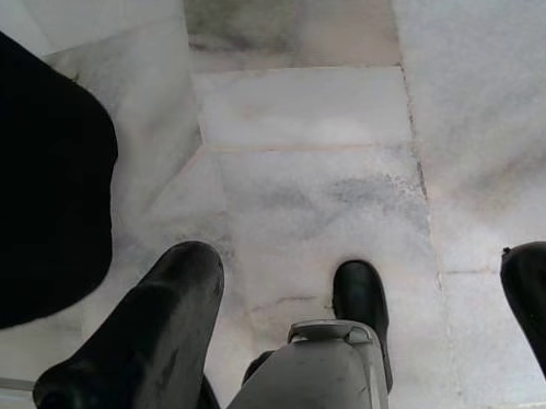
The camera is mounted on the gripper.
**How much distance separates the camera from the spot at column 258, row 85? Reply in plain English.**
I'd say 0.64 meters.

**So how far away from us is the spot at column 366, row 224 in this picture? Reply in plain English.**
Roughly 0.60 meters from the viewpoint.

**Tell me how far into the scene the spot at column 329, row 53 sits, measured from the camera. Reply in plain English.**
Looks like 0.62 meters.

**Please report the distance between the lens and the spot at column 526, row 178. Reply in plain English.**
The camera is 0.57 meters from the spot at column 526, row 178.

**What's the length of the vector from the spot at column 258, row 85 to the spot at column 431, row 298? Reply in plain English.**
It's about 0.38 meters.

